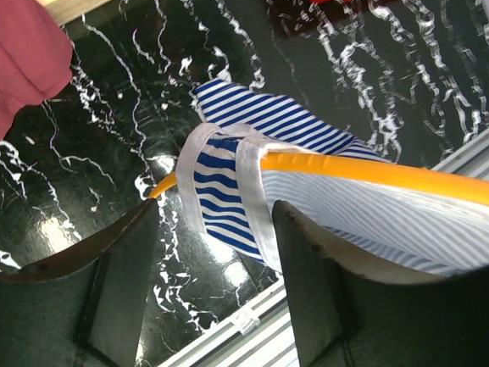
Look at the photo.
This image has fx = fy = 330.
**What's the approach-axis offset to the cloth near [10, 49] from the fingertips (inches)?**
6.9

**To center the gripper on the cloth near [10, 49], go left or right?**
left

